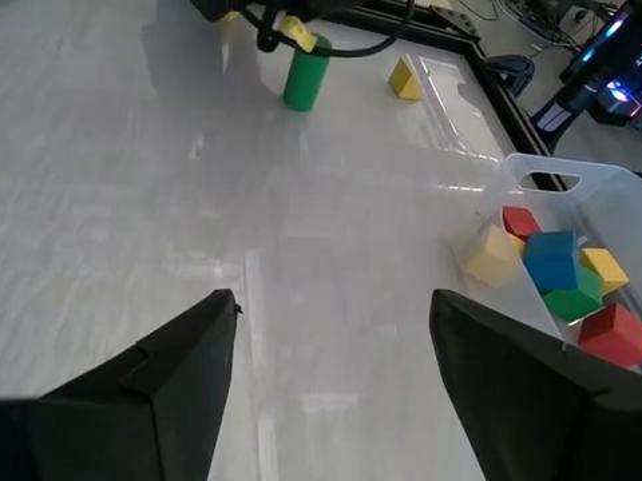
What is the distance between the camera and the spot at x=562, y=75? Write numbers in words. two hundred ninety-six centimetres
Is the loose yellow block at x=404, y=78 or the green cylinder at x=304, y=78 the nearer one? the green cylinder
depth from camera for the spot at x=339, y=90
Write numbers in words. forty-five centimetres
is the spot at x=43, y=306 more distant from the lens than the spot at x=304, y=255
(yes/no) no
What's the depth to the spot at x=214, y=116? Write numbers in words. thirty-six centimetres
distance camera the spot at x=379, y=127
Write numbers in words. forty-three centimetres
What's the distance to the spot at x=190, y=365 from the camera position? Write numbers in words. seven centimetres
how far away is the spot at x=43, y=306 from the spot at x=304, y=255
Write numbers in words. sixteen centimetres
